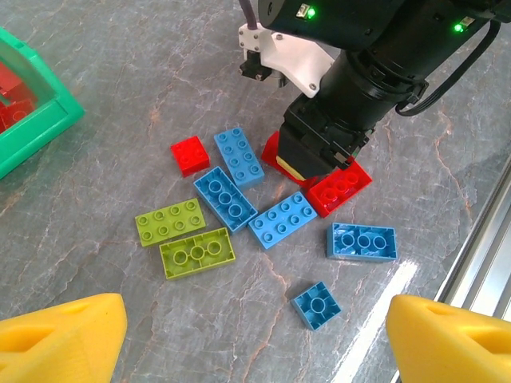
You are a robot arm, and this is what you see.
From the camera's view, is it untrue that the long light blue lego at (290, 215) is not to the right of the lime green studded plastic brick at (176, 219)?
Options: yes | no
yes
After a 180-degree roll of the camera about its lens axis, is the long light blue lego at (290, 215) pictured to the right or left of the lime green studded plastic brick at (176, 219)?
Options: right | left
left
